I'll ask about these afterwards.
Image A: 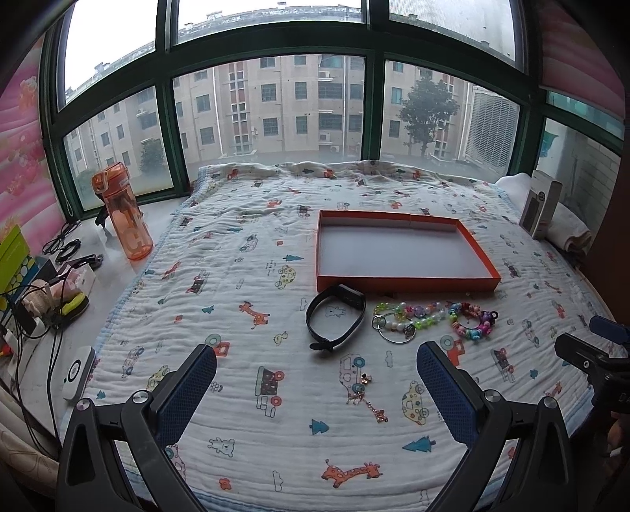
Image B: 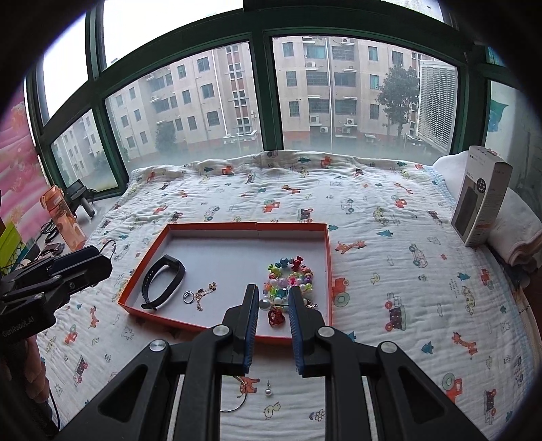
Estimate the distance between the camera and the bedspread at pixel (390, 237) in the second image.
320 millimeters

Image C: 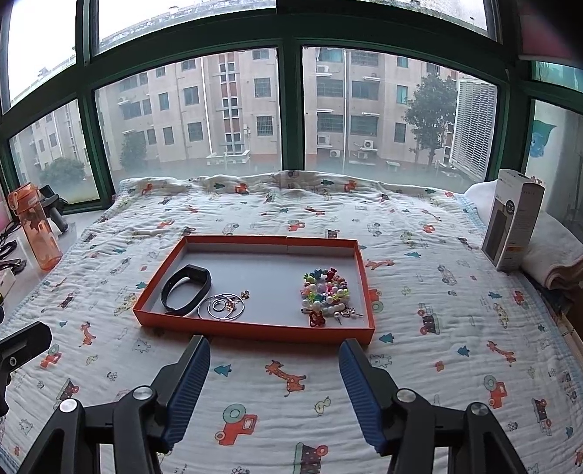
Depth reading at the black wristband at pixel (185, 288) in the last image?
371 millimeters

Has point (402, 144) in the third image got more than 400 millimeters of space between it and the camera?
Yes

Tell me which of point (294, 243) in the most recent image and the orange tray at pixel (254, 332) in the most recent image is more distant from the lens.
Point (294, 243) in the most recent image

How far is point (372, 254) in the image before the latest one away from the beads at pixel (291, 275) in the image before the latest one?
133 millimeters

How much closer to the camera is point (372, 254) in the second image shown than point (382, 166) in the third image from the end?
341 millimeters

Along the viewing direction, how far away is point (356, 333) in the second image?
210 millimeters

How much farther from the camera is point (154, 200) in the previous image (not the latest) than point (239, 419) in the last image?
309 millimeters

